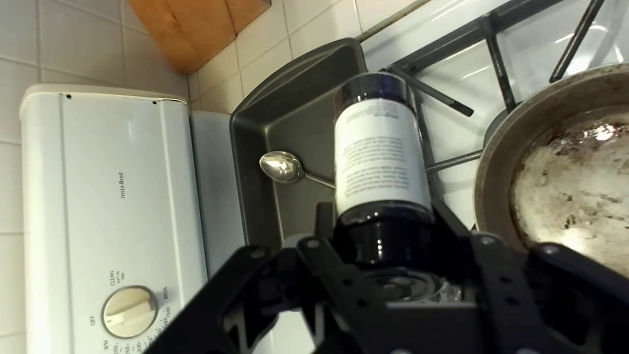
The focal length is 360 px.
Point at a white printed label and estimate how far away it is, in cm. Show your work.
Pixel: (379, 158)
Edge pixels: (334, 158), (421, 152)
Size in the image = √((421 - 334)² + (158 - 152)²) = 87 px
True size ≈ 3.9 cm
Depth = focal length · true size / size in the image = 360 · 3.9 / 87 = 16.1 cm
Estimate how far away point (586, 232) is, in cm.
26.8
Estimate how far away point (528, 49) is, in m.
0.341
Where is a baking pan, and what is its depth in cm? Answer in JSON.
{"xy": [282, 117], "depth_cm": 48.5}
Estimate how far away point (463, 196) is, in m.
0.369
